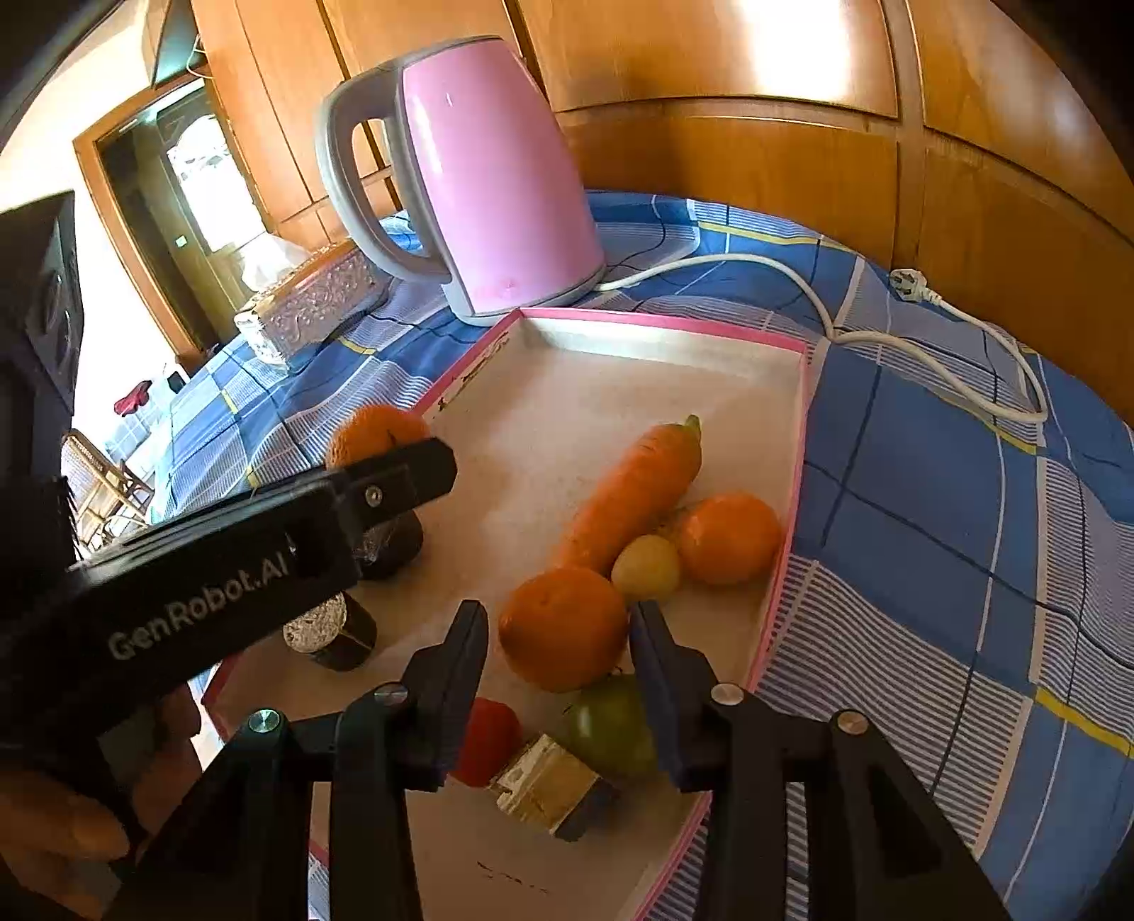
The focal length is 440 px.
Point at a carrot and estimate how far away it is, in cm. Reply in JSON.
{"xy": [631, 489], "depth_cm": 16.3}
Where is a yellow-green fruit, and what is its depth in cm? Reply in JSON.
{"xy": [647, 567], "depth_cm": 14.7}
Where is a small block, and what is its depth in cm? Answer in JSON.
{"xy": [550, 783], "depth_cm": 10.0}
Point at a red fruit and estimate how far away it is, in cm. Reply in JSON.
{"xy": [490, 730], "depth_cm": 11.9}
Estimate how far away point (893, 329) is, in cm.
22.5
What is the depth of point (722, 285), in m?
0.30
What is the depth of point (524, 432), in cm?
23.3
